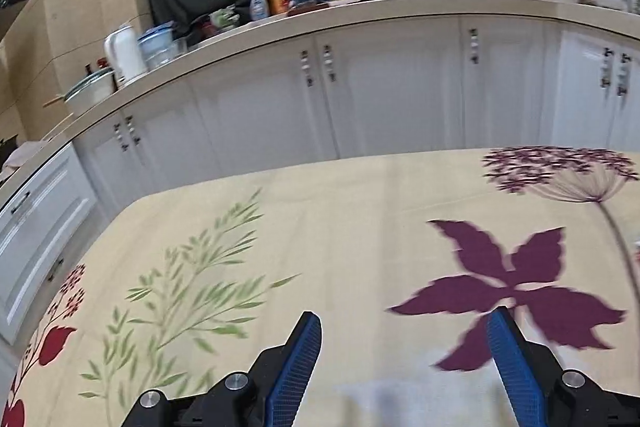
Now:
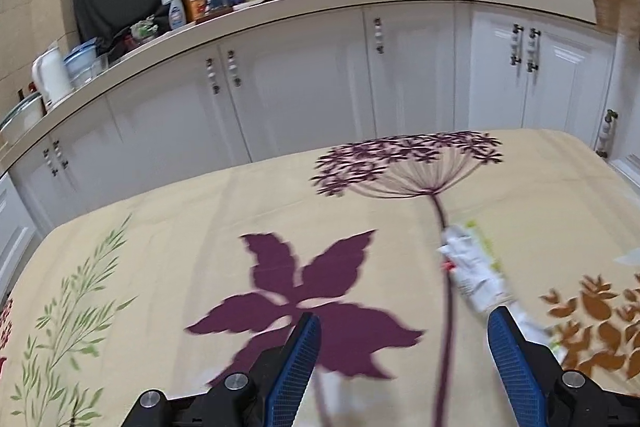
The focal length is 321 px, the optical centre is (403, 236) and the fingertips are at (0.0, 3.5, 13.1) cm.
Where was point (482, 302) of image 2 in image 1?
out of view
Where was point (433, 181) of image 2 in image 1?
[595, 190]
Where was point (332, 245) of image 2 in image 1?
[530, 237]
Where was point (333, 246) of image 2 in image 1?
[531, 238]
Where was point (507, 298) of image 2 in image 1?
out of view
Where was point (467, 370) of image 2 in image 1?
out of view
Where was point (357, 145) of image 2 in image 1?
[516, 149]
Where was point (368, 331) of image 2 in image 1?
[583, 311]
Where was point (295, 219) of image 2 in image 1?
[482, 210]
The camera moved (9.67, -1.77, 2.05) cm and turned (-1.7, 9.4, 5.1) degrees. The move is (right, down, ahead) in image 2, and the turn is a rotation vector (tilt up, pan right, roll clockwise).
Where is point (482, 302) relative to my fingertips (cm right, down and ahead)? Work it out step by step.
Same point in image 1: out of view, so can't triangulate
Depth: about 15.6 cm
Right of the camera: about 4.0 cm
Down from the camera: about 3.3 cm
From the fingertips = (right, down, depth) - fingertips = (4.0, 3.3, 15.6) - (0.0, 3.5, 13.1) = (4.0, -0.2, 2.5) cm
Would the fingertips close on that exact spot? no
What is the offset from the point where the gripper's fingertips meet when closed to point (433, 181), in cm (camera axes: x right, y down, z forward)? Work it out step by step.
Same point in image 1: (595, 190)
Lens distortion: too large to triangulate
Depth: about 24.2 cm
Right of the camera = (x - centre x) * depth / focal length = (433 - 403) * 24.2 / 321 = 2.3 cm
Down from the camera = (y - centre y) * depth / focal length = (181 - 236) * 24.2 / 321 = -4.1 cm
From the fingertips = (right, down, depth) - fingertips = (2.3, -4.1, 24.2) - (0.0, 3.5, 13.1) = (2.3, -7.6, 11.1) cm
Would the fingertips close on that exact spot? no
